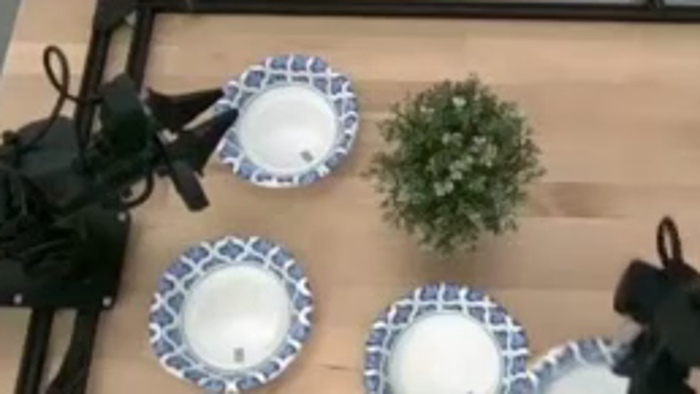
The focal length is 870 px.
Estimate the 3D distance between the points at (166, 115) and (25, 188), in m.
0.163
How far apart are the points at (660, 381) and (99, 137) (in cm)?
59.9
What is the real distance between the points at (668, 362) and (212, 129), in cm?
51.3
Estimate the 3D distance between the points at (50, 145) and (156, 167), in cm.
12.3
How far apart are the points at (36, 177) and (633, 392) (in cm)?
57.6
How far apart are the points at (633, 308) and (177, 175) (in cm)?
45.3
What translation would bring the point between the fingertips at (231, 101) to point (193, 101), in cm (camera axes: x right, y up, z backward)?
-3.9, 0.0, 0.7
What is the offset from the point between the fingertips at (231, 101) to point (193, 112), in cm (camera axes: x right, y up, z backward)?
-4.3, -1.2, -0.4
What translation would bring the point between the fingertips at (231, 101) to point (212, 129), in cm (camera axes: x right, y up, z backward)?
-1.2, -3.0, 3.4
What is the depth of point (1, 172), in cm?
85.9
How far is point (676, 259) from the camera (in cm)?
88.2
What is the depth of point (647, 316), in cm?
76.9
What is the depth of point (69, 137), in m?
0.801
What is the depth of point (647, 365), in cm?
78.1
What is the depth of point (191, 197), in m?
0.862
